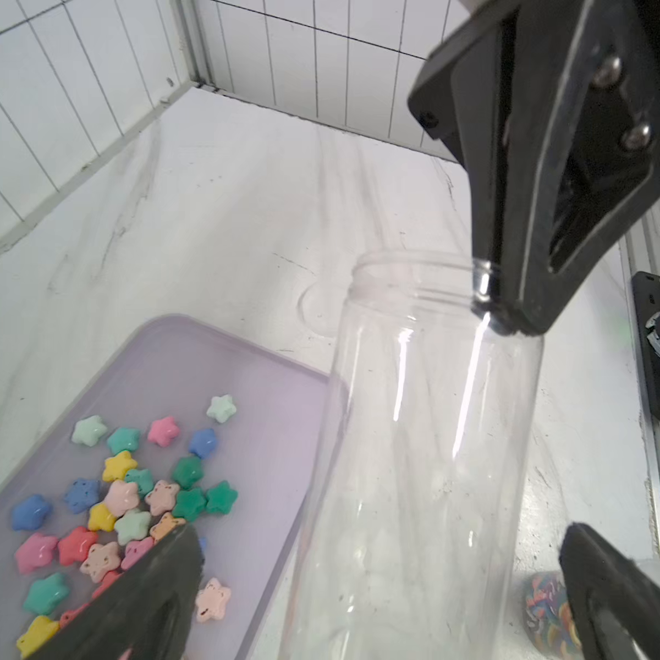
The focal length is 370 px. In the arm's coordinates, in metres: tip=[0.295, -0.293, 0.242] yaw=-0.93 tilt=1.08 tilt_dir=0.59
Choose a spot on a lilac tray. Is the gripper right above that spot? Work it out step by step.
Lilac tray: at (197, 372)
Spot straight below the gripper: (345, 585)
Gap right in the picture ≈ -0.143 m
Gap up in the picture ≈ 0.156 m
Picture right, in the arm's axes = (cos(yaw), sin(yaw)) = (cos(-0.93), sin(-0.93)) = (0.598, -0.802)
Picture up, in the arm's axes = (-sin(yaw), cos(yaw)) = (0.802, 0.598)
Move = gap right × picture right + gap up × picture up = -0.143 × (0.598, -0.802) + 0.156 × (0.802, 0.598) = (0.040, 0.208) m
New position = tip + move = (0.295, -0.293) + (0.040, 0.208) = (0.335, -0.085) m
Length of the move = √(0.040² + 0.208²) = 0.212 m
Lined up (within 0.02 m)? 0.212 ≥ 0.02, so no
